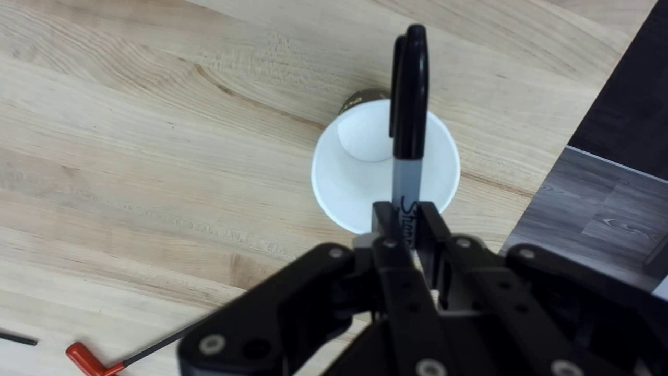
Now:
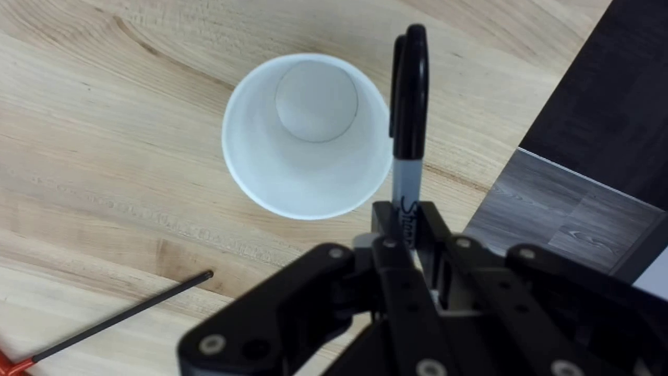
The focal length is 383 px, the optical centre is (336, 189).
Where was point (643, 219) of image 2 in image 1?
out of view
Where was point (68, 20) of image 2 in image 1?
[156, 70]
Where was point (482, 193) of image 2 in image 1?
[527, 198]
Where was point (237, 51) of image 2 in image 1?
[302, 86]
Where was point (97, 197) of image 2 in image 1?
[179, 220]
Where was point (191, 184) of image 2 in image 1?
[261, 204]
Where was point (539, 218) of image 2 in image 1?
[571, 207]
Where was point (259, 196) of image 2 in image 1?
[342, 219]
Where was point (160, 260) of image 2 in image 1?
[234, 272]
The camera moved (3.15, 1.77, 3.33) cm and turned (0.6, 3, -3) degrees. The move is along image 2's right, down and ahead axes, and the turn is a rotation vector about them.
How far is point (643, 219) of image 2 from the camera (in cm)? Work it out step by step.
In image 1: out of view, so can't triangulate
Estimated depth: about 136.6 cm
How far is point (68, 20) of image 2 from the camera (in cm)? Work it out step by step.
In image 1: (156, 70)
Lens distortion: small
With the camera's turn undone = (156, 70) rotated by (-0.6, -3, 3) degrees = (138, 61)
Parallax in x = 138 - 68 = 70 px
Pixels from centre = 138 - 336 = -198 px
Depth = (focal length * move right - pixels from centre * move ahead) / parallax = (383 * 3.15 - (-198) * 3.33) / 70 = (1206.45 - (-659.34)) / 70 = 1865.79 / 70 = 26.7 cm
